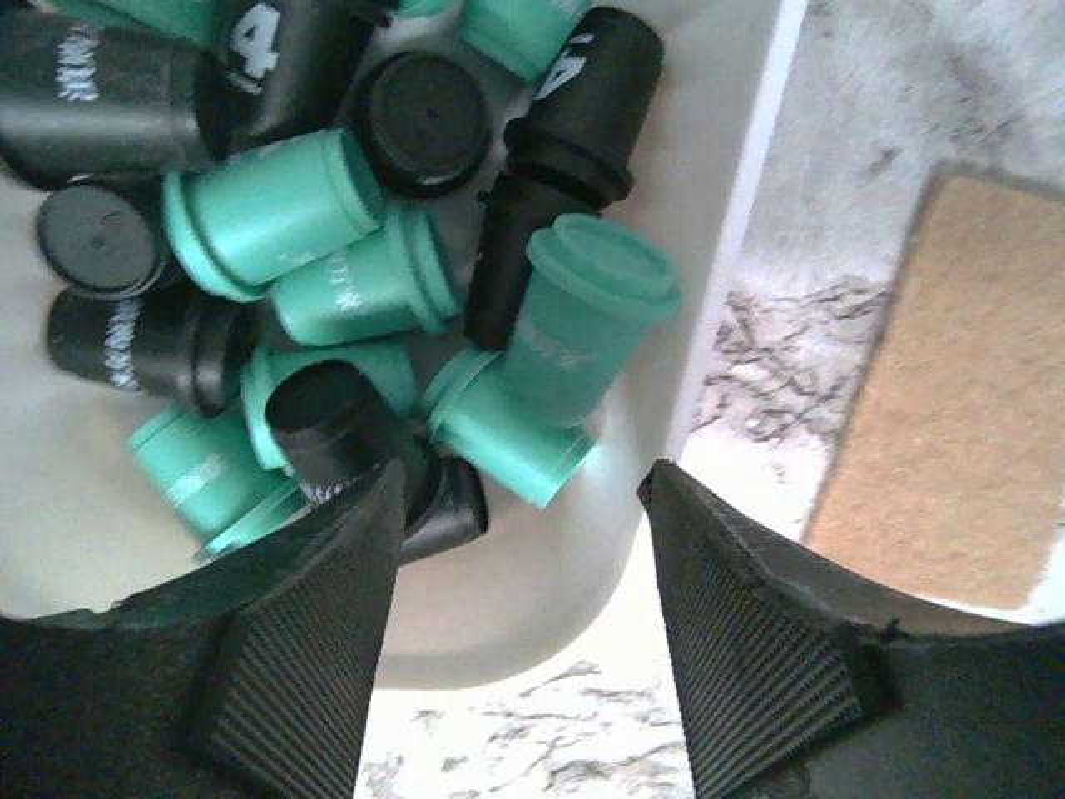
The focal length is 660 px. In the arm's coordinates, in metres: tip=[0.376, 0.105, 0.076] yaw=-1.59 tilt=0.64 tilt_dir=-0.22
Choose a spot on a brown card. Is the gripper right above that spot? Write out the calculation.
Brown card: at (944, 490)
Spot straight below the gripper: (500, 447)
Error right in the picture ≈ 0.168 m
Error up in the picture ≈ -0.036 m
Picture right, in the arm's axes = (cos(yaw), sin(yaw)) = (cos(-1.59), sin(-1.59)) = (-0.019, -1.000)
Picture up, in the arm's axes = (-sin(yaw), cos(yaw)) = (1.000, -0.019)
Move = error right * picture right + error up * picture up = 0.168 * (-0.019, -1.000) + (-0.036) * (1.000, -0.019) = (-0.039, -0.167) m
Goal = tip + move = (0.376, 0.105) + (-0.039, -0.167) = (0.337, -0.062) m
Length of the move = sqrt((-0.039)^2 + (-0.167)^2) = 0.171 m
Lined up (within 0.02 m)? 0.171 >= 0.02, so no
